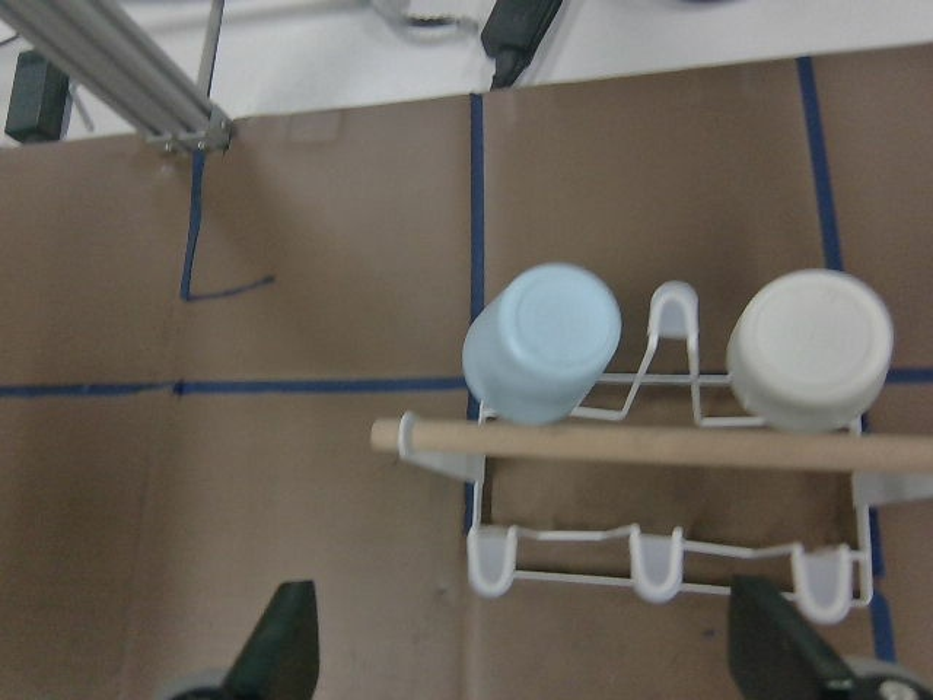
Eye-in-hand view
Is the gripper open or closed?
Open
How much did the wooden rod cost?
I can't tell the wooden rod's cost from the photo.
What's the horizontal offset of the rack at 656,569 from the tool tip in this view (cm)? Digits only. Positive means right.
+6
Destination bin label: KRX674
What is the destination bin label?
The destination bin label is KRX674.
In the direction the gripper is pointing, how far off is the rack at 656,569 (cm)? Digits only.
10
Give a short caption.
White wire rack on a taped brown surface
